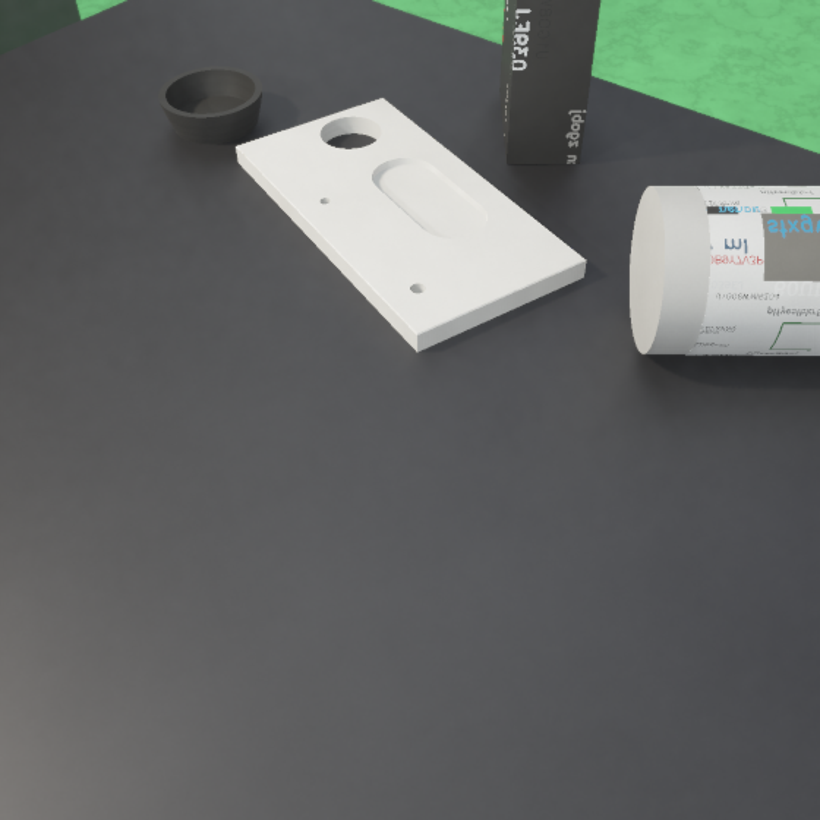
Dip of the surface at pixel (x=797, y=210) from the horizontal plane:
8 degrees
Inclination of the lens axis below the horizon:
47 degrees
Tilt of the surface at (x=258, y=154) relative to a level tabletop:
1 degree
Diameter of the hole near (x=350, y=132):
3.0 centimetres
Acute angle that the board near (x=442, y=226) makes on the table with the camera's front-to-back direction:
31 degrees
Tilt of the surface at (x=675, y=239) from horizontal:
31 degrees
